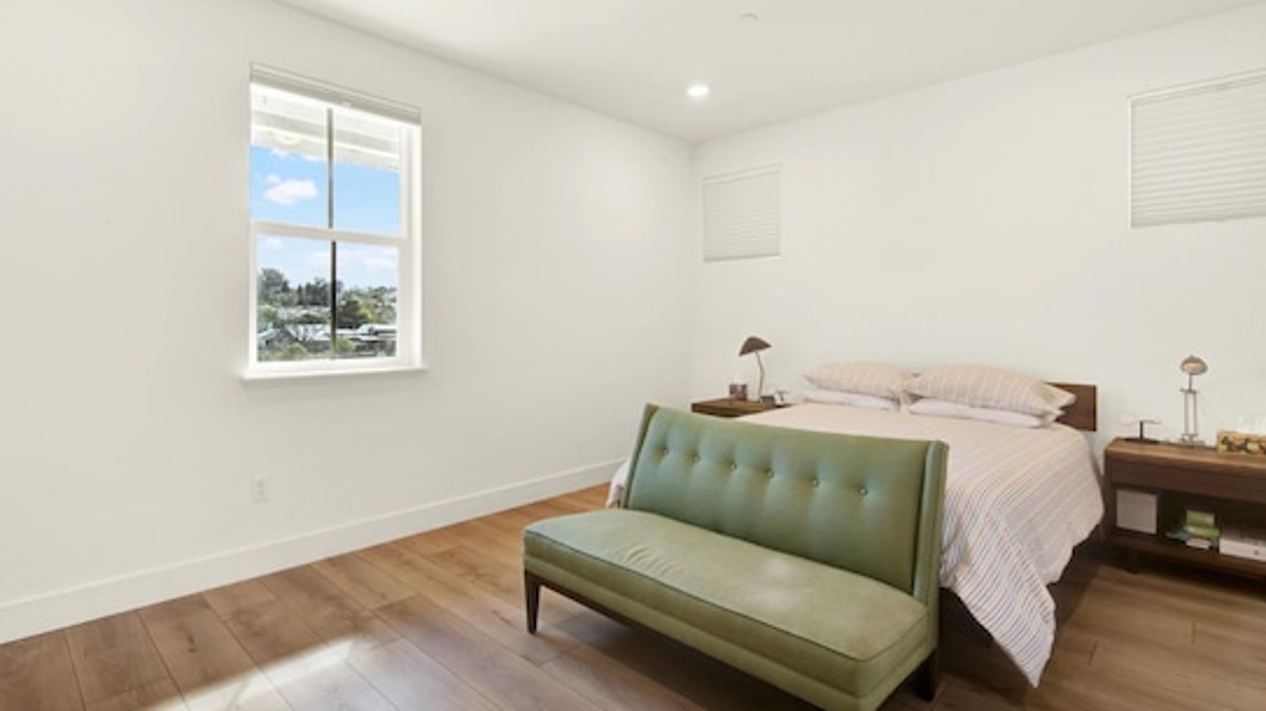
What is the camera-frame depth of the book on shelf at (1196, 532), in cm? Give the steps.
Edge pixels: (1167, 534), (1219, 534)
True span parallel to the image plane ≈ 23.5 cm
Span in the image = 1219 - 1167 = 52 px
Focal length ≈ 630 px
Distance from the camera = focal length × true span / span in the image = 630 × 23.5 / 52 = 284.7 cm
